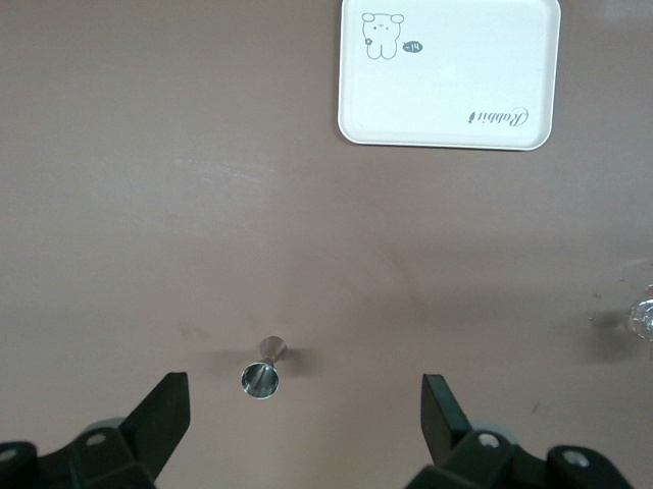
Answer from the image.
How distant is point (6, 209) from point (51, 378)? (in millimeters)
264 millimeters
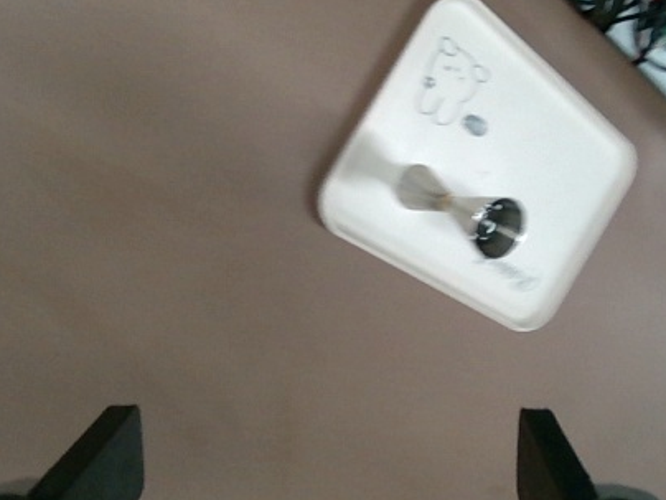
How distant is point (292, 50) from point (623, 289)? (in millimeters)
485 millimeters
